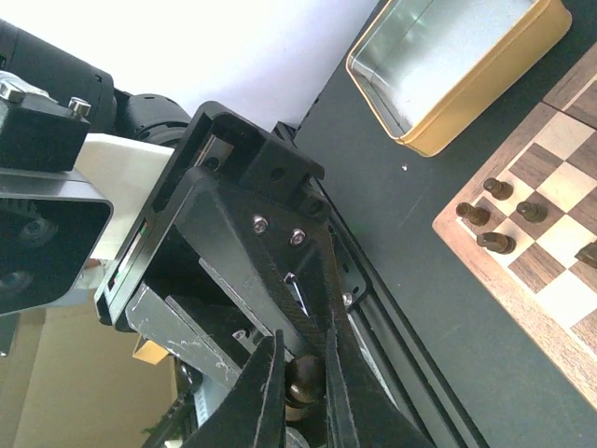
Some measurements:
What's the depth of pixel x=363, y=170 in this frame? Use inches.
around 19.7 inches
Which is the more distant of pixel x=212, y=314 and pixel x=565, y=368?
pixel x=565, y=368
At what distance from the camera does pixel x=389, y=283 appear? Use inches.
around 16.7 inches
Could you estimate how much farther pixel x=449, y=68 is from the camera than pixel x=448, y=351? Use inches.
around 2.8 inches
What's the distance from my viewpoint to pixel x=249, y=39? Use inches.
around 23.6 inches
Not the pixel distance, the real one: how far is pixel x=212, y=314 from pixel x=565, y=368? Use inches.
around 10.5 inches
